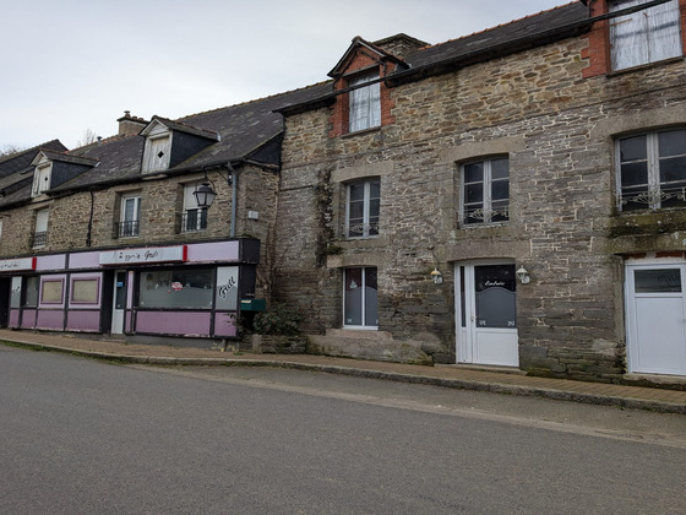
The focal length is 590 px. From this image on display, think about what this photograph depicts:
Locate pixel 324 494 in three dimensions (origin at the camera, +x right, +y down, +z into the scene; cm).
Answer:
(-13, 159, 394)

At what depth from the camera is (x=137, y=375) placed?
31.9ft

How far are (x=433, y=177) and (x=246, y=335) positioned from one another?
5.51m

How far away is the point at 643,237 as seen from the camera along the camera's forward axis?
9488 millimetres

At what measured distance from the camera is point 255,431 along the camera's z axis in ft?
19.0

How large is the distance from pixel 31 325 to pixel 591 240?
56.0ft

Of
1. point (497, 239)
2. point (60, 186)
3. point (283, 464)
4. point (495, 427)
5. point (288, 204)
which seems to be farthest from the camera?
point (60, 186)

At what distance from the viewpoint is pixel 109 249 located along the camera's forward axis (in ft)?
53.6

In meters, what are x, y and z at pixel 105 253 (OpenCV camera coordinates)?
(-6.74, -0.12, 16.42)

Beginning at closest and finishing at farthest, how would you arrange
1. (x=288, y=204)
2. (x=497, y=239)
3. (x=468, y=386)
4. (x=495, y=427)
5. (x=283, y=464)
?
1. (x=283, y=464)
2. (x=495, y=427)
3. (x=468, y=386)
4. (x=497, y=239)
5. (x=288, y=204)

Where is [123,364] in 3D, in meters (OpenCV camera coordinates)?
(-4.33, 2.11, 11.40)

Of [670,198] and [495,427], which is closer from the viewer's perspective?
[495,427]

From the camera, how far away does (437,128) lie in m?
12.1

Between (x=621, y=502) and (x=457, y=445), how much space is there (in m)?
1.68

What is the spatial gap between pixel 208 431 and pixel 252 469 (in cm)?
138

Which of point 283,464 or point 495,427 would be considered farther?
point 495,427

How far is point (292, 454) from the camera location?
16.2ft

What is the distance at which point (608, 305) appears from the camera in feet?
31.9

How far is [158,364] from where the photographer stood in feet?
37.7

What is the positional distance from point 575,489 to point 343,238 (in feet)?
30.9

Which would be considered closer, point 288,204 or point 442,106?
point 442,106

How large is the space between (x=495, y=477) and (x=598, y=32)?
28.8ft

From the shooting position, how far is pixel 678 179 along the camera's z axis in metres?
9.58
